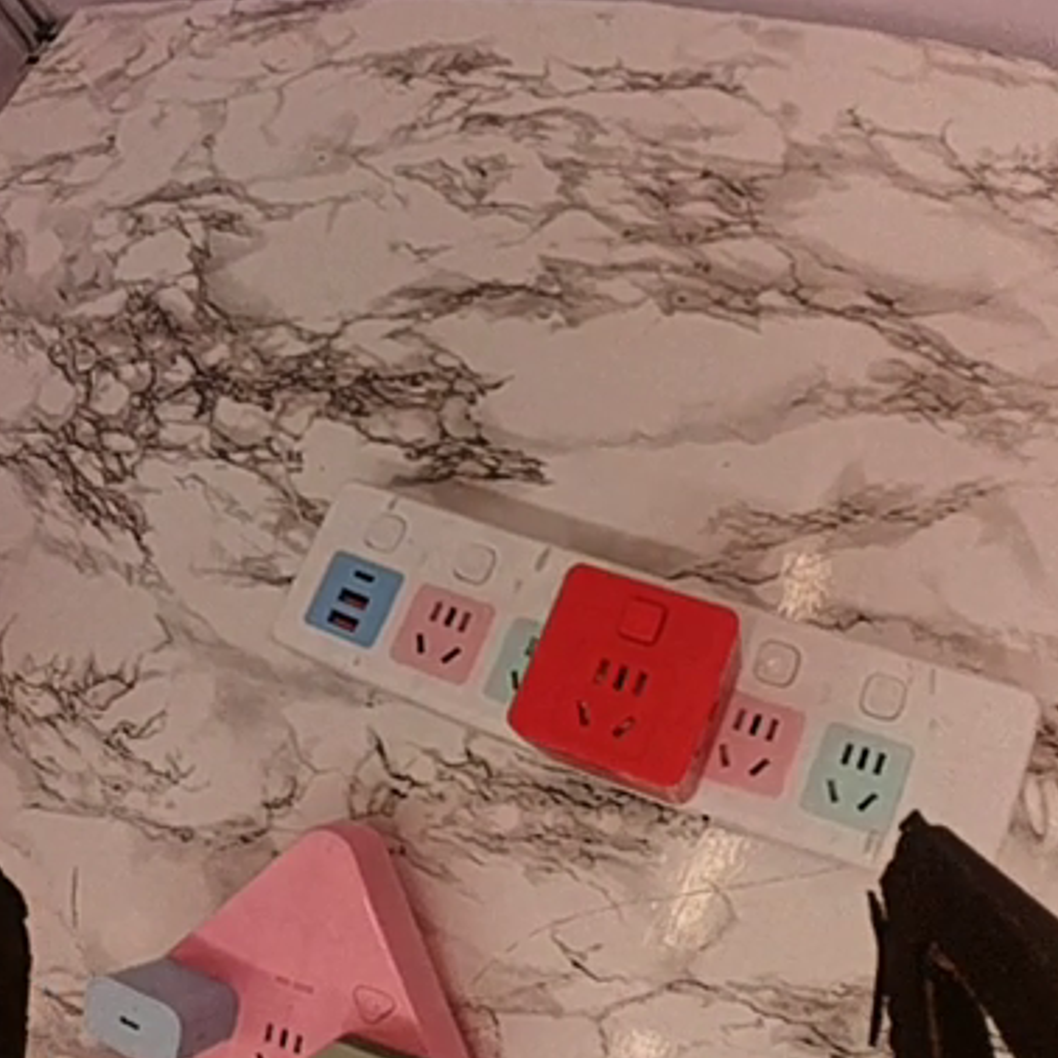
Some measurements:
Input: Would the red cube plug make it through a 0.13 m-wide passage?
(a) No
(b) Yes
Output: b
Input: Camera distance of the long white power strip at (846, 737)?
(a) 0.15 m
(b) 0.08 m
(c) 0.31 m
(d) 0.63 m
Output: c
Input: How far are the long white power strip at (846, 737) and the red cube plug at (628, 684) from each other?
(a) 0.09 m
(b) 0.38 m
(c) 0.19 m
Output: a
